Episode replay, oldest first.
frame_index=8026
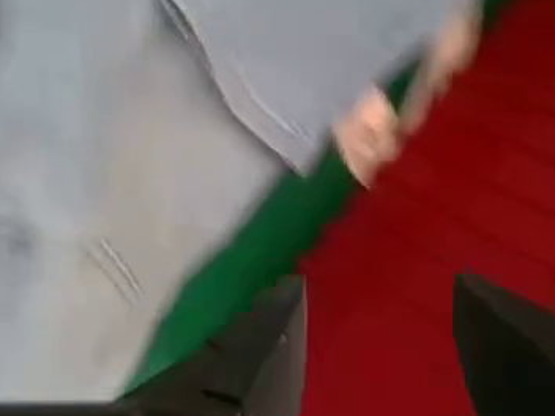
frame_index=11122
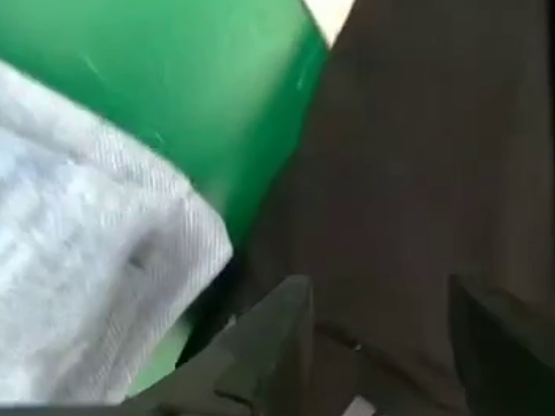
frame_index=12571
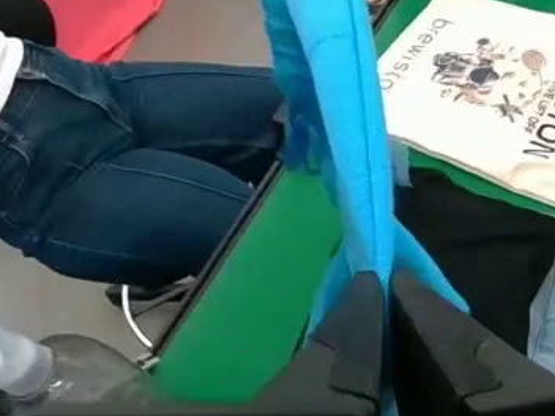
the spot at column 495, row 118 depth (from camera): 606 millimeters.
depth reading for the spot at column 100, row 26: 1975 millimeters.
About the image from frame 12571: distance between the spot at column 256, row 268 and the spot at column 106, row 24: 1721 millimeters.
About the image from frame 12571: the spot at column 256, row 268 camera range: 574 millimeters.
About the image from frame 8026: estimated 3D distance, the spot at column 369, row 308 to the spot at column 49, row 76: 252 millimeters.
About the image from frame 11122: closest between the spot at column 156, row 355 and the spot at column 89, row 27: The spot at column 89, row 27.
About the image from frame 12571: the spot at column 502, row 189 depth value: 551 millimeters.
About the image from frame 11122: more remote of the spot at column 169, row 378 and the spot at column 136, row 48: The spot at column 136, row 48.
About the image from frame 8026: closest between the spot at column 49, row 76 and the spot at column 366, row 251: The spot at column 49, row 76.
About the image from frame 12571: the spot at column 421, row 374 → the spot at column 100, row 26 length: 2134 millimeters.
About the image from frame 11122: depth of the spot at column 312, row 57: 144 millimeters.
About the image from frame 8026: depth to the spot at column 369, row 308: 366 millimeters.
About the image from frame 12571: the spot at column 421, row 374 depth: 74 millimeters.
